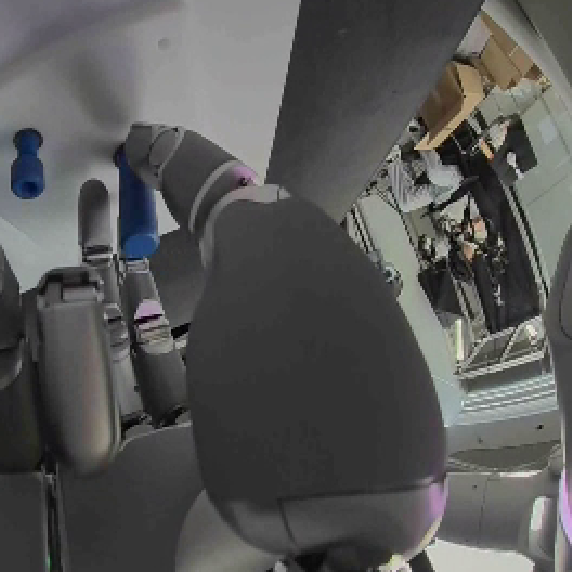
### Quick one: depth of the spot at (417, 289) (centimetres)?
281.1 centimetres

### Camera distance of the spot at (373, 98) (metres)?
0.195 metres

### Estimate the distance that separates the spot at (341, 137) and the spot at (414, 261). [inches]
112.9 inches

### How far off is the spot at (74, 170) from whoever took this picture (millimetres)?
103 millimetres

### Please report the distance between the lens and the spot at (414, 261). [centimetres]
280.8 centimetres

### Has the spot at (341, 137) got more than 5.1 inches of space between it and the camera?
yes

